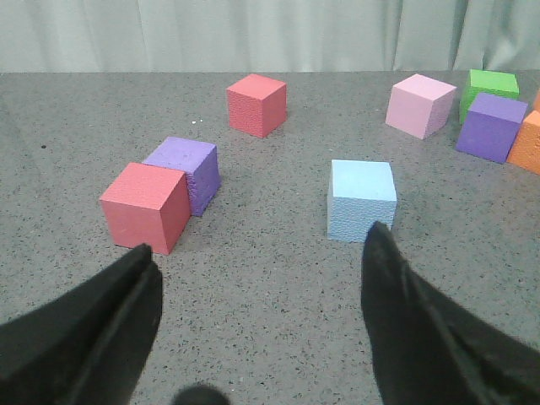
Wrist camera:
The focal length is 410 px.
Please identify which of the spot at <445, 74> and the spot at <309, 147> is nearest the camera. Format: JSON
Answer:
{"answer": "spot at <309, 147>"}
which one closer to camera, the spot at <72, 380> or the spot at <20, 285>? Format: JSON
Answer:
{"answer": "spot at <72, 380>"}
Please tell me whether the spot at <512, 386> or the spot at <522, 160> is farther from the camera. Format: JSON
Answer:
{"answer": "spot at <522, 160>"}
43 cm — is the spot at <6, 79> closer than that to the camera? Format: JSON
Answer:
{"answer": false}
How far apart, point to point, are the spot at <6, 79> and the spot at <20, 285>? (Unit: cm) Format: JSON
Answer:
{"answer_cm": 50.8}
